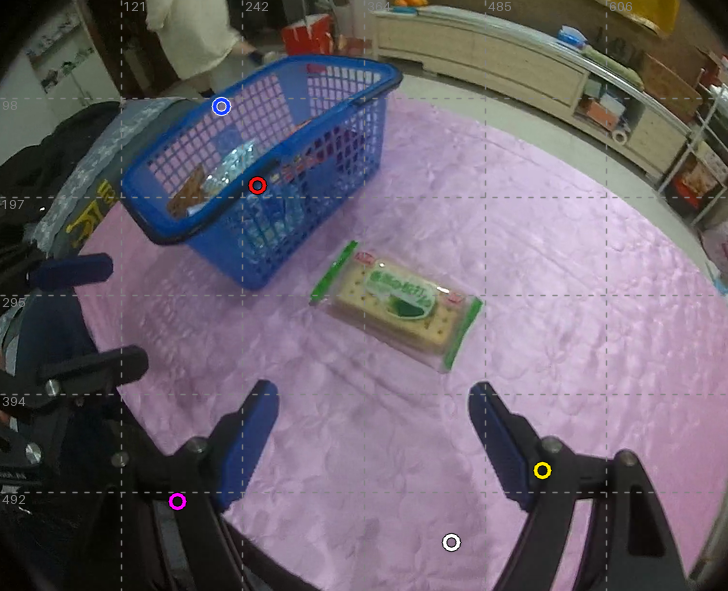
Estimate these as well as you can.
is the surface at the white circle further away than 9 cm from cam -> Yep.
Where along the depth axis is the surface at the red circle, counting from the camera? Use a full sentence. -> The estimated depth of the surface at the red circle from the camera is 17 cm.
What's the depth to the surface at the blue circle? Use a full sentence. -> The scene depth at the surface at the blue circle is 25 cm.
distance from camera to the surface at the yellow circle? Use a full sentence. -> In this image, the depth of the surface at the yellow circle is roughly 6 cm.
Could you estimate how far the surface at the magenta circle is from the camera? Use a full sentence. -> In camera coordinates, the surface at the magenta circle has a depth of 5 cm.
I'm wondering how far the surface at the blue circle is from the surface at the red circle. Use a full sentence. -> Measured in 3D, the distance from the surface at the red circle to the surface at the blue circle is 19 cm.
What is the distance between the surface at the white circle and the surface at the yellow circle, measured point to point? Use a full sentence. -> The Euclidean distance from the surface at the white circle to the surface at the yellow circle measures 17 cm.
